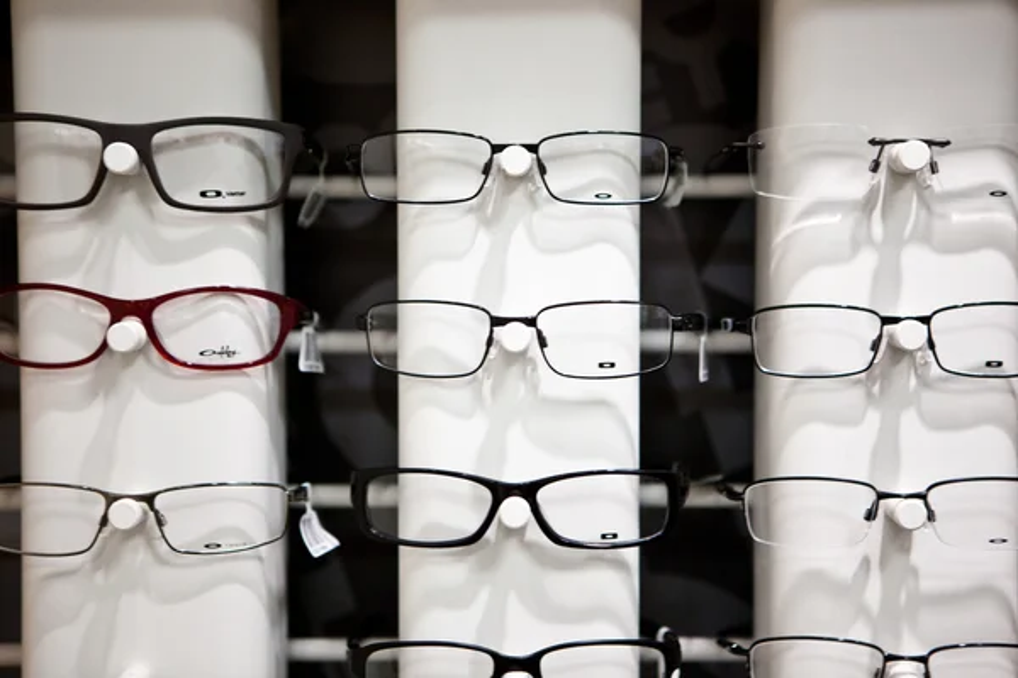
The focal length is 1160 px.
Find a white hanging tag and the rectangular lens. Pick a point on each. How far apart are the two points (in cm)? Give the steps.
White hanging tag: pixel (314, 531), depth ≈ 49.6 cm
Rectangular lens: pixel (219, 165), depth ≈ 47.1 cm
Gap in the image plane ≈ 15.6 cm
Depth gap = 49.6 − 47.1 = 2.5 cm
Distance = √(gap in the image plane² + depth gap²) = √(15.6² + 2.5²) = 15.8 cm
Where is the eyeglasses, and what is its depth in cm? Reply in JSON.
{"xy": [553, 327], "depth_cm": 47.0}
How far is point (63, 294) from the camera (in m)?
0.471
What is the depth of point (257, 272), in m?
0.477
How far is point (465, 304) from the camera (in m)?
0.466
